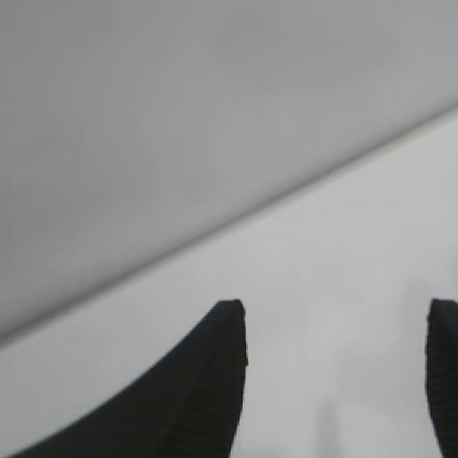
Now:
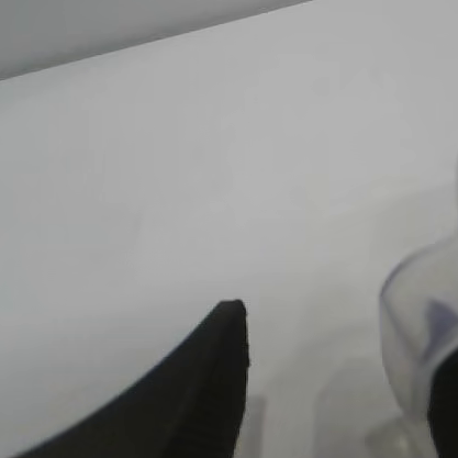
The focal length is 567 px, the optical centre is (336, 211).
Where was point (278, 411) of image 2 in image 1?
out of view
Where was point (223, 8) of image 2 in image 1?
[17, 314]
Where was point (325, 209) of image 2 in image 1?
out of view
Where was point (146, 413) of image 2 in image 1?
on the gripper
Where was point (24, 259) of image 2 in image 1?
out of view
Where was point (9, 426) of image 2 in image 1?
out of view
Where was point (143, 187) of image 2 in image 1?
out of view
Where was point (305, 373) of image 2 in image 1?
out of view
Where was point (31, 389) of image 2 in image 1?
out of view
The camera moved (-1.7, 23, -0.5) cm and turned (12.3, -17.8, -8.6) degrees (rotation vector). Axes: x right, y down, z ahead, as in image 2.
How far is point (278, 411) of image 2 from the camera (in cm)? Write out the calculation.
Match in image 1: out of view, so can't triangulate
Depth: about 16.5 cm
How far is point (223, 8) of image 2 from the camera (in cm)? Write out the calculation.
Match in image 1: (17, 314)
Lens distortion: small
Without the rotation = (17, 314) rotated by (-12.3, 17.8, 8.6) degrees = (191, 392)
Shift in y = 392 - 8 = 384 px
Pixels from centre = 392 - 211 = 181 px
Depth = (focal length * move down - pixels from centre * move ahead) / shift = (567 * 23 - 181 * (-0.5)) / 384 = (13041 - (-90.5)) / 384 = 13131.5 / 384 = 34.2 cm
